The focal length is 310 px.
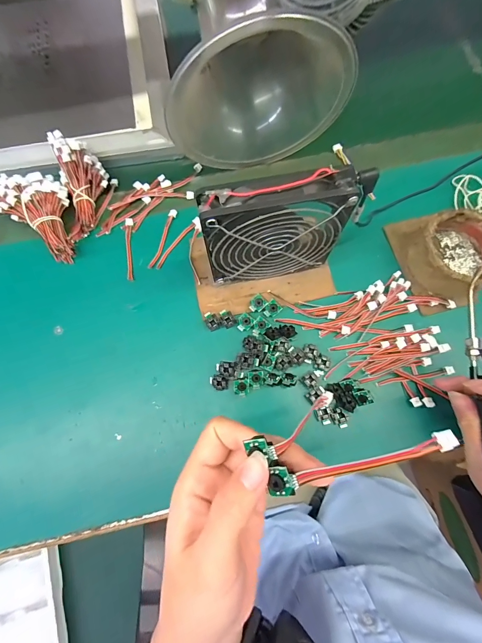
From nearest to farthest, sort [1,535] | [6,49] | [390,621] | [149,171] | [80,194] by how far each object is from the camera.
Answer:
[390,621] → [80,194] → [149,171] → [6,49] → [1,535]

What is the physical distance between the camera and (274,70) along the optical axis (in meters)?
0.305

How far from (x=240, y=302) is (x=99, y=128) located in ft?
1.206

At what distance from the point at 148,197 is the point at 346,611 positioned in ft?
1.391

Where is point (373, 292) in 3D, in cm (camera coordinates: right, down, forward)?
(13.6, -3.0, 31.6)

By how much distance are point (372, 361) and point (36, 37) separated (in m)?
0.629

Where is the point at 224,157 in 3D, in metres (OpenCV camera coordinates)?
(-0.019, -0.189, 0.354)

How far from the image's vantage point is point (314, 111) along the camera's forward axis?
1.063ft

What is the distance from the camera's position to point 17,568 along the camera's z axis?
0.483 m

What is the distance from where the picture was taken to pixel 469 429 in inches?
9.84

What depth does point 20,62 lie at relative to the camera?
42.9 cm

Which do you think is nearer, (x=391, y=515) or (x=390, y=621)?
(x=390, y=621)

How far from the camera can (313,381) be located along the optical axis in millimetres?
296

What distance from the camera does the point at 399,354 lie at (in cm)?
30.2

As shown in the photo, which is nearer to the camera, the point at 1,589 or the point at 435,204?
the point at 435,204

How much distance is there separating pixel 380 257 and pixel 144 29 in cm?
44.1

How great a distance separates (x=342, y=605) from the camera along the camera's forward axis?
9.01 inches

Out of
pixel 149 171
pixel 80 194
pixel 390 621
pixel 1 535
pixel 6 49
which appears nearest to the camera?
pixel 390 621

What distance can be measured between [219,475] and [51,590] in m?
0.525

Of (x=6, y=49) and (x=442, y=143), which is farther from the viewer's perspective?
(x=6, y=49)

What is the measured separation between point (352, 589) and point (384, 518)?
0.178m

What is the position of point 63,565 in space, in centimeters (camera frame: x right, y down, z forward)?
(-28.3, 38.8, 49.2)

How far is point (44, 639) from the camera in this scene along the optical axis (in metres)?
0.455
